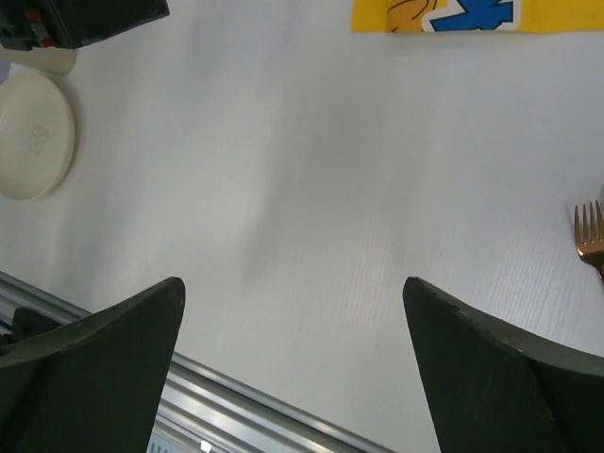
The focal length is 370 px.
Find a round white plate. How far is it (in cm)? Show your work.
Position in the image: (36, 118)
Edges: (37, 74), (37, 196)
Size in the image = 196 - 74 = 122 px
True size ≈ 19.6 cm
Depth = focal length · true size / size in the image = 370 · 19.6 / 122 = 59.4 cm
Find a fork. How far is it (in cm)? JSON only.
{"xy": [588, 240], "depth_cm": 32.8}
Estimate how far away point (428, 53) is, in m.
0.377
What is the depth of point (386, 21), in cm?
39.1
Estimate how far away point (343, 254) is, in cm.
40.9
